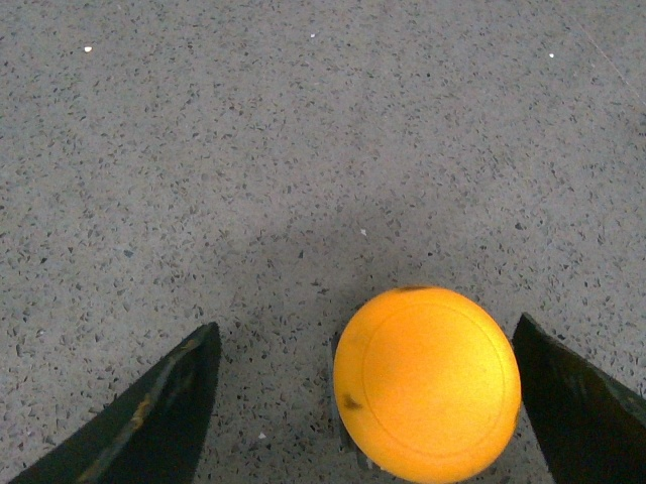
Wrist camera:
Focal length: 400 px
Operator: what is distance between the yellow cap at (426, 381) and point (175, 197)
Roughly is fine. Answer in a sentence.
Robot: Measured point to point, the yellow cap at (426, 381) and point (175, 197) are 14 cm apart.
Operator: Work out how far the yellow cap at (426, 381) is from the camera's viewpoint. Roughly is fine. Answer in a sentence.
Robot: The camera sees the yellow cap at (426, 381) at a depth of 8 cm.
Operator: Please report the distance between the lens and point (302, 84). Roughly is fine. Answer in a sentence.
Robot: Along the camera's viewing axis, point (302, 84) is 21 cm out.
Operator: Which one's nearer, point (332, 222) or point (457, 334)? Answer in a sentence.
Robot: Of point (332, 222) and point (457, 334), the shallower in depth is point (457, 334).
Operator: I'd like the distance from the camera to point (182, 321). Roughly is fine. Answer in a sentence.
Robot: The z-distance from the camera to point (182, 321) is 16 cm.
Operator: Tell me the distance from the camera to point (175, 197). Roughly is fine. Answer in a sentence.
Robot: Measured from the camera, point (175, 197) is 18 cm away.
Operator: Tell me the distance from the viewpoint to point (409, 150). Roughly is fine. Answer in a sentence.
Robot: The camera is separated from point (409, 150) by 19 cm.
